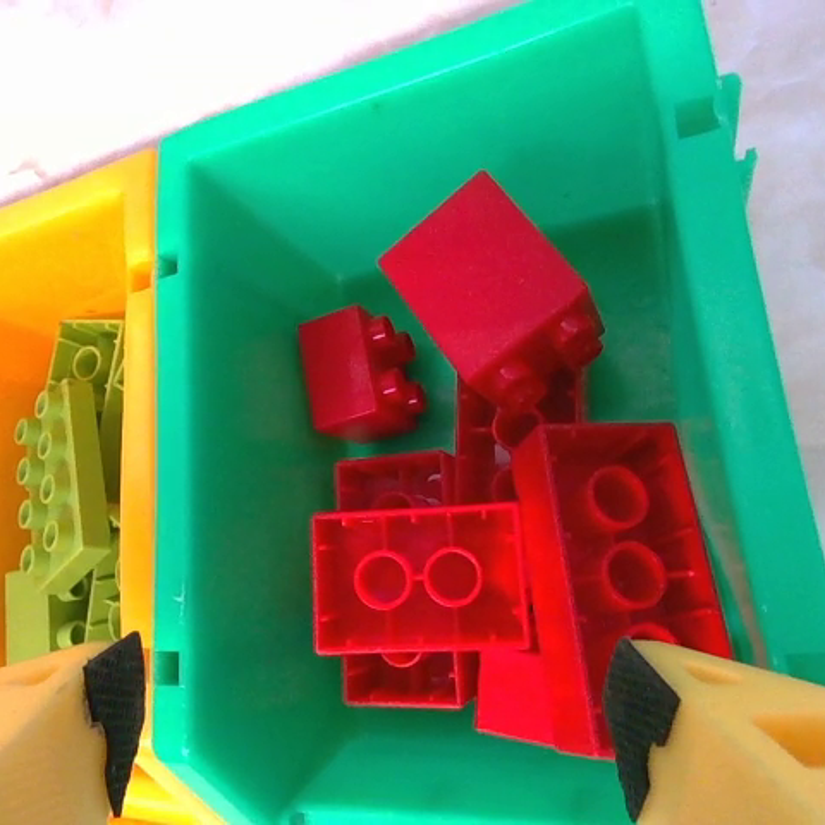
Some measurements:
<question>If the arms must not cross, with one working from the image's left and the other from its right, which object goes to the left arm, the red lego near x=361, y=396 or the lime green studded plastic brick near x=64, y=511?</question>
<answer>the lime green studded plastic brick</answer>
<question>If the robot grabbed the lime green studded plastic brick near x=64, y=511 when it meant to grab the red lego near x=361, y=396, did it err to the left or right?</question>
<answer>left</answer>
